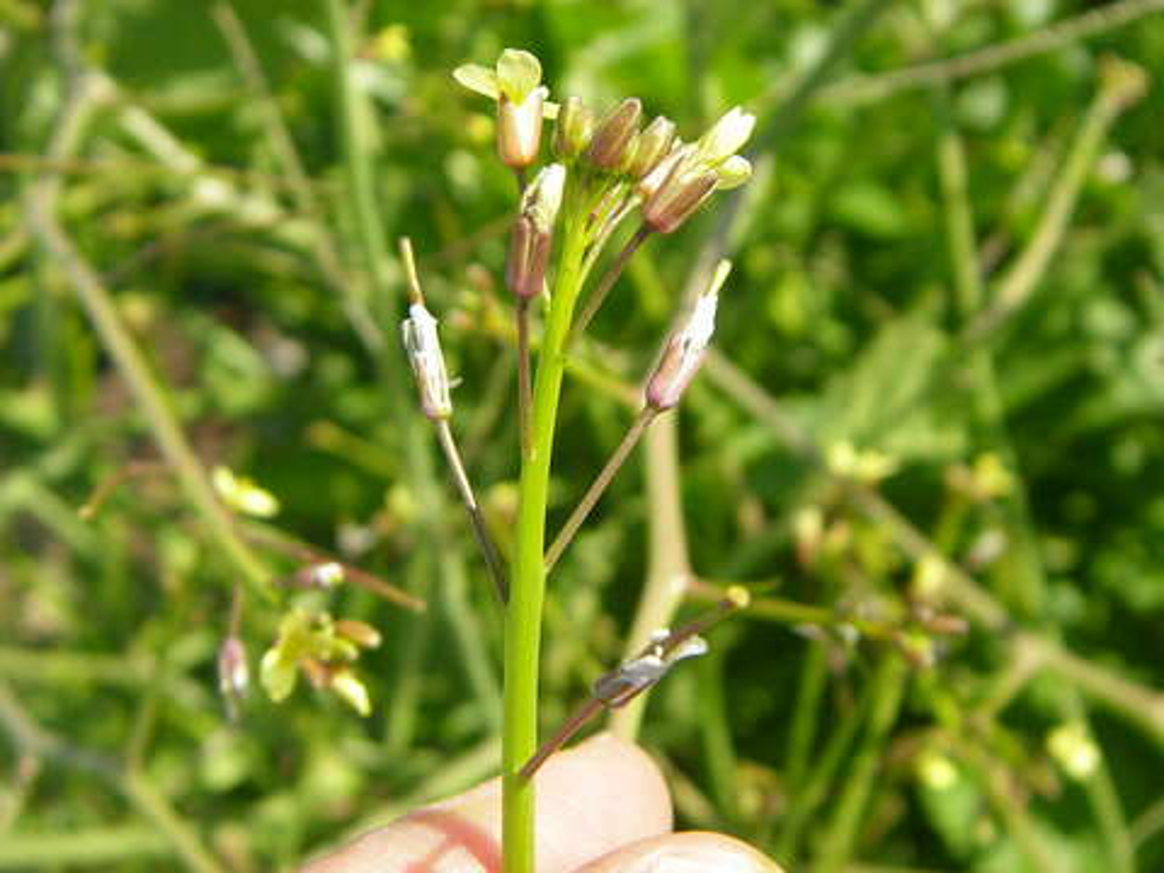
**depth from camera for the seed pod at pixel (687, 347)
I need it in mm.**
123mm

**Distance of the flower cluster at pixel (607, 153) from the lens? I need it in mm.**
120mm

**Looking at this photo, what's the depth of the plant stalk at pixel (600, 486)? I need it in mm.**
122mm

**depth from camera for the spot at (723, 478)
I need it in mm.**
255mm

